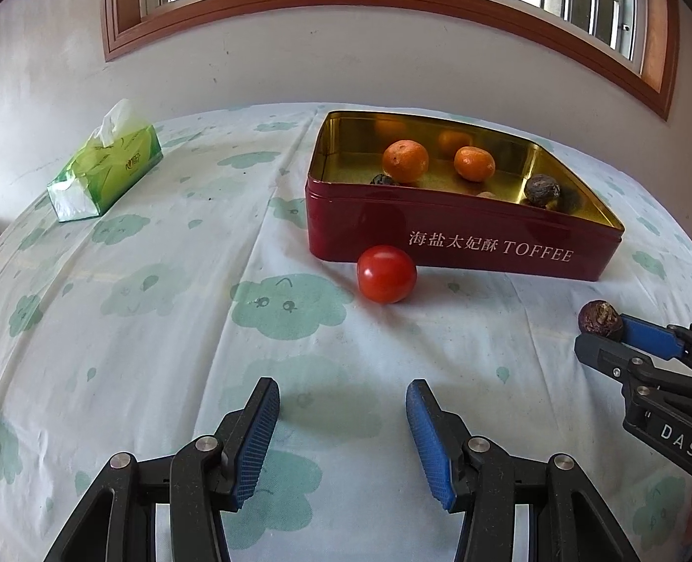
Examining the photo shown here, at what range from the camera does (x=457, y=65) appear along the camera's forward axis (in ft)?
1.643

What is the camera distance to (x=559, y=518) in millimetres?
40

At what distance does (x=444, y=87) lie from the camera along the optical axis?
539mm

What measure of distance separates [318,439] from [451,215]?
13.1 centimetres

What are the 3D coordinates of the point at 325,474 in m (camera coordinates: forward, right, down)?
(0.100, -0.008, 0.074)

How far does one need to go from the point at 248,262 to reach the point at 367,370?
0.332ft

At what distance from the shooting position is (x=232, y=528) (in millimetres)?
80

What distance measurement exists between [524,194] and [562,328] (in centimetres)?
18.4

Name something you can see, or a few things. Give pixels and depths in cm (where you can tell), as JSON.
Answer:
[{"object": "green tissue box", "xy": [105, 170], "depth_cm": 22.8}, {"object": "desk", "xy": [141, 318], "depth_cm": 14.9}, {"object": "white wall", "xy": [34, 71]}]

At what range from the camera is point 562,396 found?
121mm

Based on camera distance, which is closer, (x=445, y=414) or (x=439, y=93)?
(x=445, y=414)

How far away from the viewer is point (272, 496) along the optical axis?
0.092m

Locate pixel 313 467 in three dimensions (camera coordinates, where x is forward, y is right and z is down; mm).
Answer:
(101, -12, 72)

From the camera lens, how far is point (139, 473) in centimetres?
5.9

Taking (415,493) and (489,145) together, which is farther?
(489,145)

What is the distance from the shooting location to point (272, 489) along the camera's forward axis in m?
0.094

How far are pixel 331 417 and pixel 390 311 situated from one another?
0.212ft

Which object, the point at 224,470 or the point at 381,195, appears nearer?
the point at 224,470
